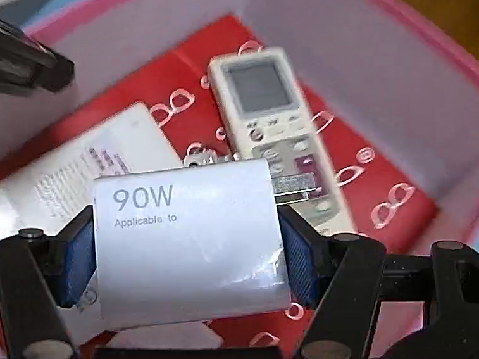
[INFO] the white charger est. width: 47 millimeters
[INFO] foreground pick, the white charger vs the remote: the white charger
